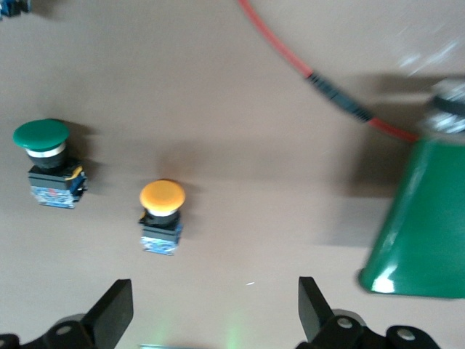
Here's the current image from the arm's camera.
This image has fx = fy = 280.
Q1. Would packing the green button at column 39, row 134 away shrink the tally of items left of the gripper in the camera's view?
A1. yes

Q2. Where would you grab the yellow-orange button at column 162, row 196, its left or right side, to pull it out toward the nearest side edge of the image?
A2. left

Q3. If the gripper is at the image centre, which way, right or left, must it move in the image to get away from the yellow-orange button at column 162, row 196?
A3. right

